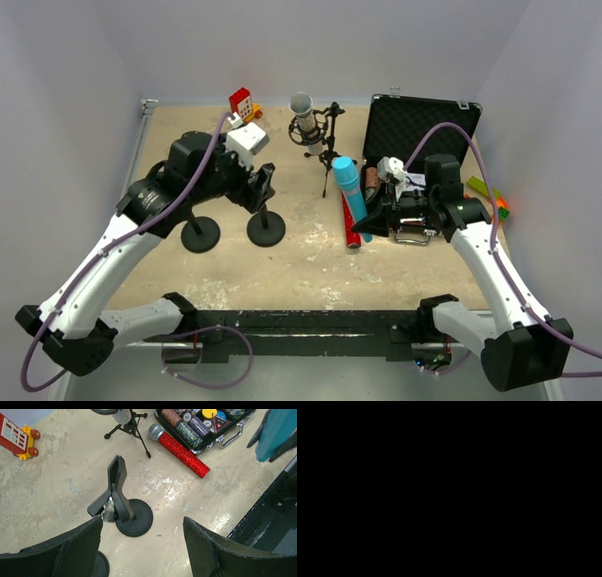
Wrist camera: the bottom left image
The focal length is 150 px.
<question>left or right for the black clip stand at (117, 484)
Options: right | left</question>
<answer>left</answer>
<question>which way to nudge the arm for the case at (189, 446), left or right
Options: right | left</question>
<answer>right</answer>
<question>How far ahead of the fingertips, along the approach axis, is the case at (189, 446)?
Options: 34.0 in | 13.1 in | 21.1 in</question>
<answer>13.1 in</answer>
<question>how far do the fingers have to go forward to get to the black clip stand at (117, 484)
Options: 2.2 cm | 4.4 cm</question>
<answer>4.4 cm</answer>
